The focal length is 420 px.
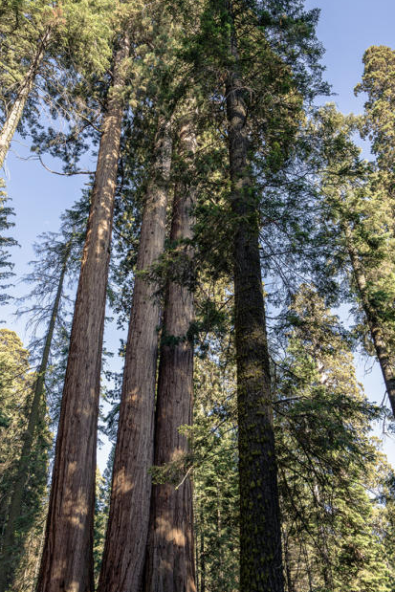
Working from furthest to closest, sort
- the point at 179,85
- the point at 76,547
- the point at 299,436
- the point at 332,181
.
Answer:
the point at 332,181 > the point at 179,85 > the point at 76,547 > the point at 299,436

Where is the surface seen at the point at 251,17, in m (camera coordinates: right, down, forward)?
(1.07, -5.38, 8.53)

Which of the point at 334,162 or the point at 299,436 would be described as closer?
the point at 299,436

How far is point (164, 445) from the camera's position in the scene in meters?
7.46

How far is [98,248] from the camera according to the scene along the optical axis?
9664mm

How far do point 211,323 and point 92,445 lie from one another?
3.30 metres

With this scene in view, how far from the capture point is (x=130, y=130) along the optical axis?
13151mm

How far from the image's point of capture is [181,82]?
25.6 ft

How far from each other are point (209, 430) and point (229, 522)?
4.75ft

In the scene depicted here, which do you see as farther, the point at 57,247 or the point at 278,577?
the point at 57,247

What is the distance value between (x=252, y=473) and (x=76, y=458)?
156 inches

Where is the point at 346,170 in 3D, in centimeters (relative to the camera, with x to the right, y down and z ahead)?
(288, -238, 817)

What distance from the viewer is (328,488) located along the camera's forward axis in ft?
18.2

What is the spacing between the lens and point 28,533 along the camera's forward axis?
16718mm

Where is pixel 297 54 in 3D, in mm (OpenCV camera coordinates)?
(1912, -4530, 8180)

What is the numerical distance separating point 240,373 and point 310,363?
4.39 m

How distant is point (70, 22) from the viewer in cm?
1068

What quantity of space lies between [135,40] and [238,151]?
9.44 meters

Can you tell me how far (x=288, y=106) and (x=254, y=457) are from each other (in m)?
6.43

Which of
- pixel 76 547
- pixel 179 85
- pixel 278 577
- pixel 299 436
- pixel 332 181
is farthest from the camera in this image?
pixel 332 181

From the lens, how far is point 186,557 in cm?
648

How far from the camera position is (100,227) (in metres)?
9.98
